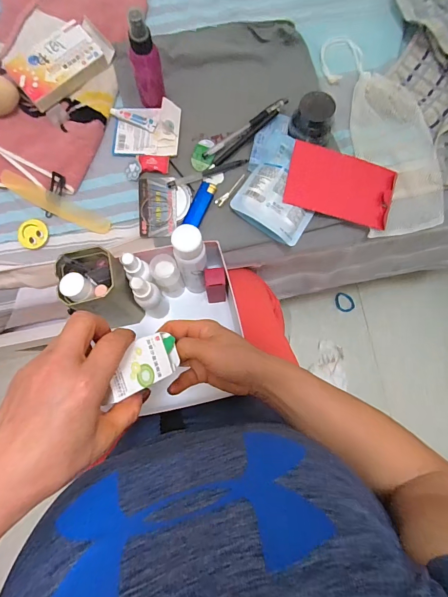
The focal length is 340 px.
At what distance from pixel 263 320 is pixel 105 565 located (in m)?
0.393

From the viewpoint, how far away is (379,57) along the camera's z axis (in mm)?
517

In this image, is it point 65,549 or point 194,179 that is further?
point 194,179

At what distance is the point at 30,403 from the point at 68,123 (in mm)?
437

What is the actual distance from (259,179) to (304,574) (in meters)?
0.427

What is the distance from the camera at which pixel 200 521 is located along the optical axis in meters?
0.216

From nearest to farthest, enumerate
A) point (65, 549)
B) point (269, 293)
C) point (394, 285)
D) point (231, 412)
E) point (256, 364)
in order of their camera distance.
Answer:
point (65, 549)
point (256, 364)
point (231, 412)
point (269, 293)
point (394, 285)

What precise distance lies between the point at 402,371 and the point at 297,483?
821 mm

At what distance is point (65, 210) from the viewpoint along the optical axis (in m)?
0.494

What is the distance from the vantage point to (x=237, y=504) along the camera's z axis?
0.222 metres

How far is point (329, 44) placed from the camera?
0.522 metres

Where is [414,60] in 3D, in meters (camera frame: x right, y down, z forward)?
(0.295, -0.369, 0.525)

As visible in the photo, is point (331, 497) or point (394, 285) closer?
point (331, 497)

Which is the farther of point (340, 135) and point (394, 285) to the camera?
point (394, 285)

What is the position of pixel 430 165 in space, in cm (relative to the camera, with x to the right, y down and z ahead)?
(29.8, -19.3, 48.9)

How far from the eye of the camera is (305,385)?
0.345 m

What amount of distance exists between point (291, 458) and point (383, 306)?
79.8 cm

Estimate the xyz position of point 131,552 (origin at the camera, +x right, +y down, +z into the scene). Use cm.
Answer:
(-5.6, 15.5, 20.6)

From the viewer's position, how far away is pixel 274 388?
34.5 cm

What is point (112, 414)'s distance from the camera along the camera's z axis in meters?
0.259

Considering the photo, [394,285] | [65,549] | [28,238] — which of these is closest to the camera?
[65,549]

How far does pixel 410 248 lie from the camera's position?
60.5cm

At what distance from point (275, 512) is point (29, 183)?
0.508m
